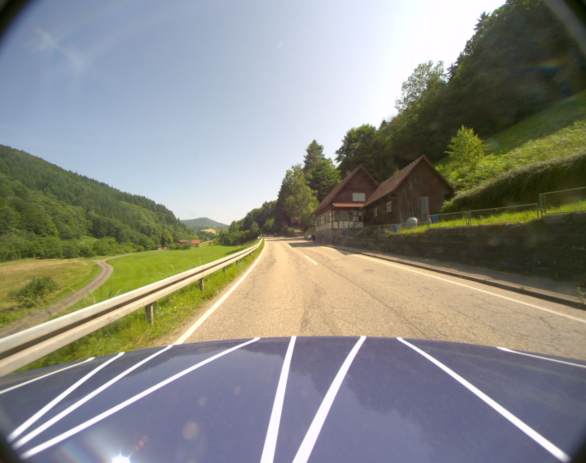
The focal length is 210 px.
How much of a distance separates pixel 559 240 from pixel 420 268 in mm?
3712

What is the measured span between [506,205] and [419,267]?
22.2 ft

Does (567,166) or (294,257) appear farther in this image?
(294,257)

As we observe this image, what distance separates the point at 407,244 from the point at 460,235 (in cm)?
296

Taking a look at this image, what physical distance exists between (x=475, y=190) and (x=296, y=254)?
38.7ft

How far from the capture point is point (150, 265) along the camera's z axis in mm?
72816

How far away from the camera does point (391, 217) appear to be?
15423mm

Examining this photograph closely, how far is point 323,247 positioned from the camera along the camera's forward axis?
69.2 ft

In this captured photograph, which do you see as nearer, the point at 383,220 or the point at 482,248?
the point at 482,248

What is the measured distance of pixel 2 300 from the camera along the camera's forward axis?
34.2 meters

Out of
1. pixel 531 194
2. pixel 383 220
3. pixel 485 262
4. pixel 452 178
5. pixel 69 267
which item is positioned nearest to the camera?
pixel 485 262

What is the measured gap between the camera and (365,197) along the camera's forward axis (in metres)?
23.7

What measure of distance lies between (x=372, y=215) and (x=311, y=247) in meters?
6.66

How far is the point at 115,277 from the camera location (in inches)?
2083

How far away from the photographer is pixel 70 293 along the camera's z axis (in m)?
37.0

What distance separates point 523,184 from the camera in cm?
916

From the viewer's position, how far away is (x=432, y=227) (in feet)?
35.7

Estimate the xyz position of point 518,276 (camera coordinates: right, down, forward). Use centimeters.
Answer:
(655, 123, 601)

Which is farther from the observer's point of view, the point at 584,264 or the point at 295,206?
the point at 295,206

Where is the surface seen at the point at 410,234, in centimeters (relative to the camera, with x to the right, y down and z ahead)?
(625, 5, 1106)

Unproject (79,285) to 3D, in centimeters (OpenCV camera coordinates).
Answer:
(-4785, 1151, 4580)

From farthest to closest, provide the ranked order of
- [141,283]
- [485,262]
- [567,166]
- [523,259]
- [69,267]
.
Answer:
[69,267] > [141,283] > [567,166] > [485,262] > [523,259]

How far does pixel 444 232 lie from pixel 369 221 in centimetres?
1505
